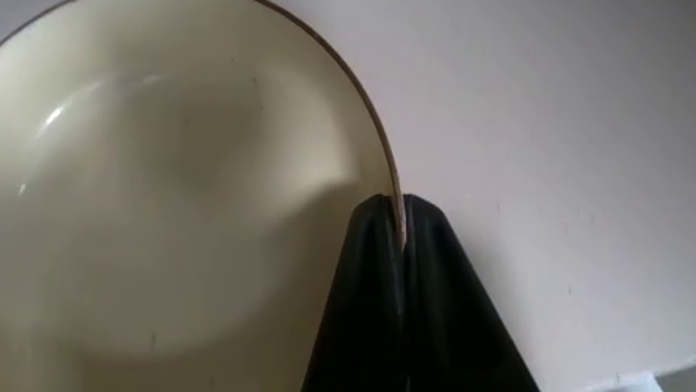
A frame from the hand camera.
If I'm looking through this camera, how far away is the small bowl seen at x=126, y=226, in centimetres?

Approximately 16.4 centimetres.

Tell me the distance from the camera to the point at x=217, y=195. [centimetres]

Approximately 16.2 centimetres.

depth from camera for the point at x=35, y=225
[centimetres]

Approximately 16.5 centimetres.

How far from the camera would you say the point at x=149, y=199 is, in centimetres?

Approximately 16.5 centimetres.

